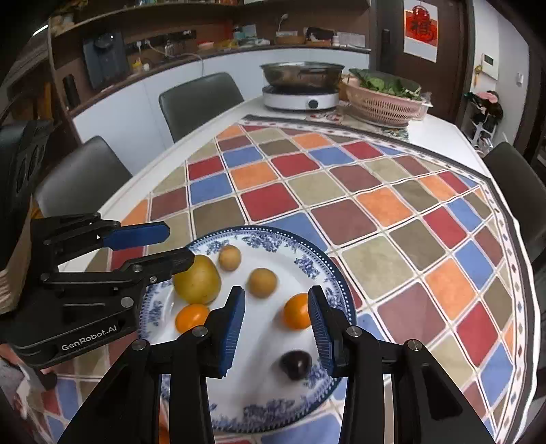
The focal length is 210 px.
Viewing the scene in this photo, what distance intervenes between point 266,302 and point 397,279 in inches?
5.73

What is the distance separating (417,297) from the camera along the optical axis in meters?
0.186

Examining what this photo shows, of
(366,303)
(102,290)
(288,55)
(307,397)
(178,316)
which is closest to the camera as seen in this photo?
(102,290)

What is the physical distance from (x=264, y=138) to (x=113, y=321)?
1.486 ft

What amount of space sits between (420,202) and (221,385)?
0.361 m

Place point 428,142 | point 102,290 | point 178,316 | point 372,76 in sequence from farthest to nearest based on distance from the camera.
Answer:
point 372,76 → point 428,142 → point 178,316 → point 102,290

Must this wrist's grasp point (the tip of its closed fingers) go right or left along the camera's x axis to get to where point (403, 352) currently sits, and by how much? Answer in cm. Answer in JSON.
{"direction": "right", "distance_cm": 4.6}

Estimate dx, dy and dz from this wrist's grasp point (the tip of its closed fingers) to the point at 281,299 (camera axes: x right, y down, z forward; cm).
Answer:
(0.4, 2.6, 7.0)

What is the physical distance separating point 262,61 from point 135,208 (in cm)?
174.8

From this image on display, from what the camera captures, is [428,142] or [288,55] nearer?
[428,142]

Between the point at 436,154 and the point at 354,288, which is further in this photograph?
the point at 436,154

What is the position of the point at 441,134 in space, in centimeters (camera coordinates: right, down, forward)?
(55.0, -33.7, 48.0)

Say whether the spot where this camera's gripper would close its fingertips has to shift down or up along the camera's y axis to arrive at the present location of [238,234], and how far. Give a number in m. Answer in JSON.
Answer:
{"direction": "up", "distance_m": 0.037}

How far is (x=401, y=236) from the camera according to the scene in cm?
24.0

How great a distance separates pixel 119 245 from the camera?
0.126 metres

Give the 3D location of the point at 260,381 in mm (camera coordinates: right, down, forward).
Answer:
(-13, 126, 150)

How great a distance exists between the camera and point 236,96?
750 millimetres

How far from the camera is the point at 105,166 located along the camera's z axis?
0.548 m

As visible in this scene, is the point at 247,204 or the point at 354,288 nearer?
the point at 354,288

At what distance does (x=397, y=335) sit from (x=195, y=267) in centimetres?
20.4

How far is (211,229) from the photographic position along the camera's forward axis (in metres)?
0.271

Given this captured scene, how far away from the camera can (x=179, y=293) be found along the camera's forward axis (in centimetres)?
17.8

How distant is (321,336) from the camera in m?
0.081

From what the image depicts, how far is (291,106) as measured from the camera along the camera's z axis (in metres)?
0.512

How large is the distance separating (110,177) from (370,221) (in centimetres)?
81.7

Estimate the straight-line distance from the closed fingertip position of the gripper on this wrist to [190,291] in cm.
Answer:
9.0

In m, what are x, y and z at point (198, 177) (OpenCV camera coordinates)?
(-0.143, -0.107, 0.357)
